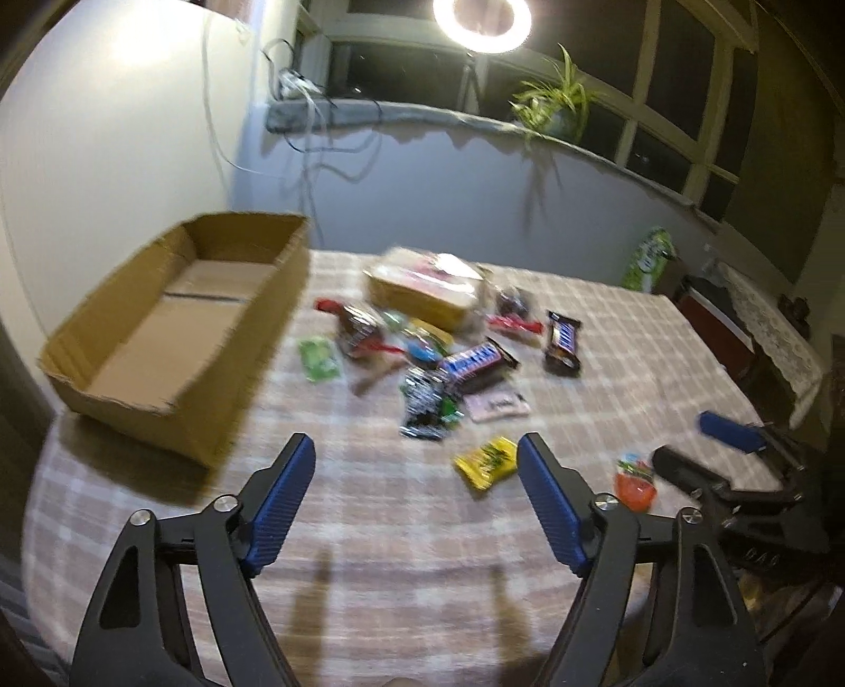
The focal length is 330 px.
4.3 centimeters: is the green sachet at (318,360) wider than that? No.
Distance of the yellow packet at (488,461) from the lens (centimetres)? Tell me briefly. About 19.1 centimeters.
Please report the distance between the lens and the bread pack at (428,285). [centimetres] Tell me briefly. 28.8 centimeters from the camera.
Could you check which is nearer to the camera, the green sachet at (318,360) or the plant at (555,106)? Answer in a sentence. That's the green sachet.
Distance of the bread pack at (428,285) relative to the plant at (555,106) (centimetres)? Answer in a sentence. I'd say 66.6 centimeters.
